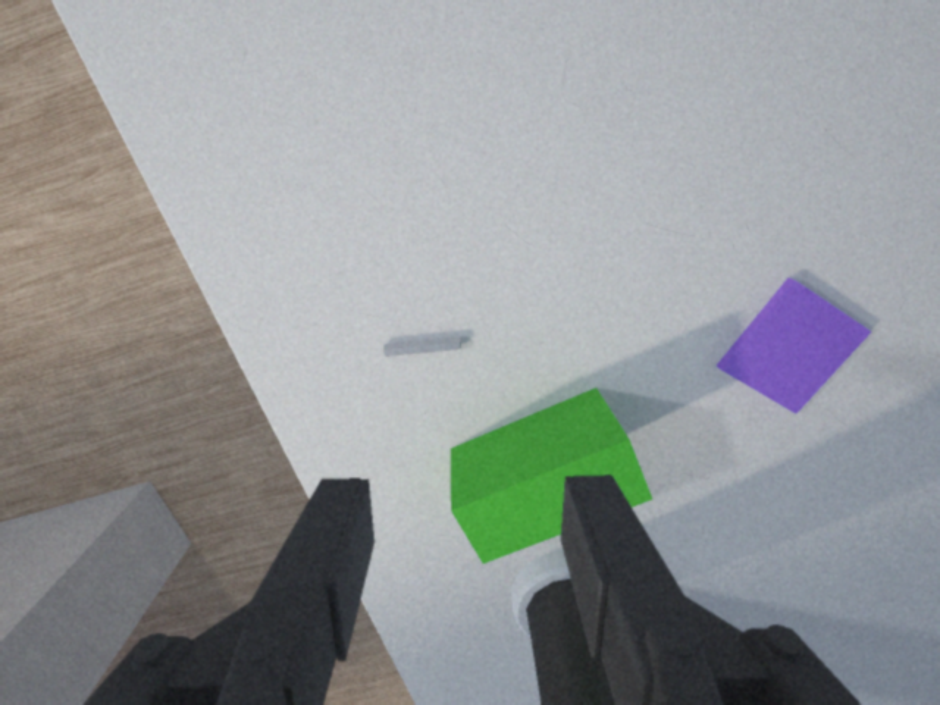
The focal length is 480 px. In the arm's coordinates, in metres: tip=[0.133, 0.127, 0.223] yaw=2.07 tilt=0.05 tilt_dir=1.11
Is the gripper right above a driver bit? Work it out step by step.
Driver bit: at (422, 347)
Going straight down, the gripper lands at: (456, 286)
Error right in the picture ≈ -0.023 m
Error up in the picture ≈ -0.039 m
Picture right, in the arm's axes = (cos(yaw), sin(yaw)) = (cos(2.07), sin(2.07)) = (-0.479, 0.878)
Picture up, in the arm's axes = (-sin(yaw), cos(yaw)) = (-0.878, -0.479)
Move = error right × picture right + error up × picture up = -0.023 × (-0.479, 0.878) + (-0.039) × (-0.878, -0.479) = (0.045, -0.002) m
New position = tip + move = (0.133, 0.127) + (0.045, -0.002) = (0.178, 0.125) m
Length of the move = √(0.045² + (-0.002)²) = 0.045 m
Lined up (within 0.02 m)? 0.045 ≥ 0.02, so no
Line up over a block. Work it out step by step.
Block: at (532, 469)
Going straight down, the gripper lands at: (456, 286)
Error right in the picture ≈ 0.044 m
Error up in the picture ≈ -0.099 m
Picture right, in the arm's axes = (cos(yaw), sin(yaw)) = (cos(2.07), sin(2.07)) = (-0.479, 0.878)
Picture up, in the arm's axes = (-sin(yaw), cos(yaw)) = (-0.878, -0.479)
Move = error right × picture right + error up × picture up = 0.044 × (-0.479, 0.878) + (-0.099) × (-0.878, -0.479) = (0.066, 0.086) m
New position = tip + move = (0.133, 0.127) + (0.066, 0.086) = (0.199, 0.213) m
Length of the move = √(0.066² + 0.086²) = 0.108 m
Lined up before moving (within 0.02 m)? 0.108 ≥ 0.02, so no
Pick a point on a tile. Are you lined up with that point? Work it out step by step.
Tile: at (793, 345)
Going straight down, the gripper lands at: (456, 286)
Error right in the picture ≈ 0.229 m
Error up in the picture ≈ -0.043 m
Picture right, in the arm's axes = (cos(yaw), sin(yaw)) = (cos(2.07), sin(2.07)) = (-0.479, 0.878)
Picture up, in the arm's axes = (-sin(yaw), cos(yaw)) = (-0.878, -0.479)
Move = error right × picture right + error up × picture up = 0.229 × (-0.479, 0.878) + (-0.043) × (-0.878, -0.479) = (-0.072, 0.222) m
New position = tip + move = (0.133, 0.127) + (-0.072, 0.222) = (0.061, 0.349) m
Length of the move = √((-0.072)² + 0.222²) = 0.233 m
Lined up (within 0.02 m)? 0.233 ≥ 0.02, so no
